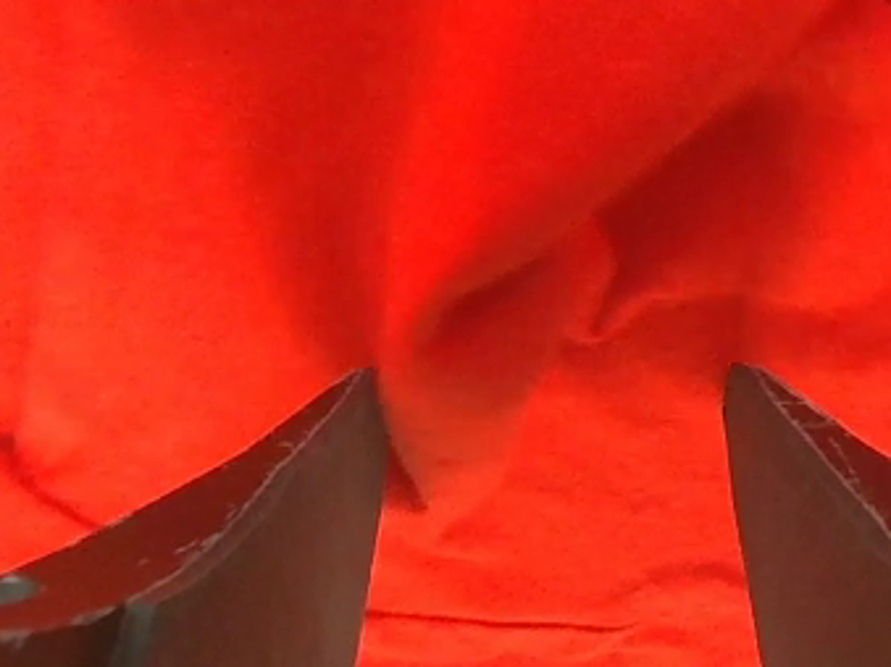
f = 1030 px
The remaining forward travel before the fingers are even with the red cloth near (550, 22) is 19 millimeters.
